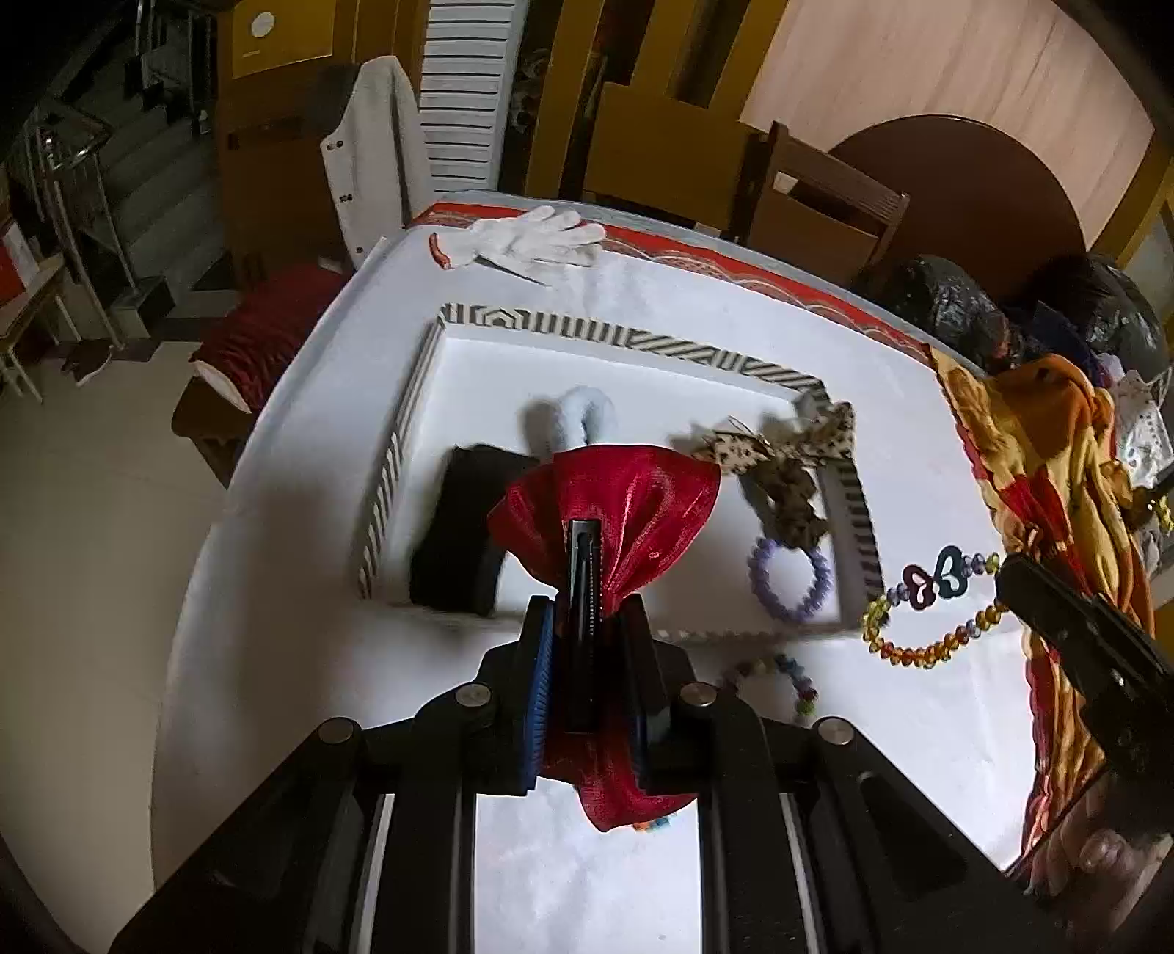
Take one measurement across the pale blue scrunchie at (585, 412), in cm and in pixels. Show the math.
Actual size ≈ 3.8 cm
Edge pixels: (552, 422), (614, 410)
Apparent size = sqrt((614 - 552)^2 + (422 - 410)^2) = 63 px
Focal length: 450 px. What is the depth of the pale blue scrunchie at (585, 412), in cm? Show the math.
Distance = focal length * actual size / apparent size = 450 * 3.8 / 63 = 27.1 cm
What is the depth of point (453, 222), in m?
0.432
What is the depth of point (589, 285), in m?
0.413
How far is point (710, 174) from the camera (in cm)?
76.6
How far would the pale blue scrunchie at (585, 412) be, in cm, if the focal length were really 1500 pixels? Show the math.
Distance = focal length * actual size / apparent size = 1500 * 3.8 / 63 = 90.5 cm
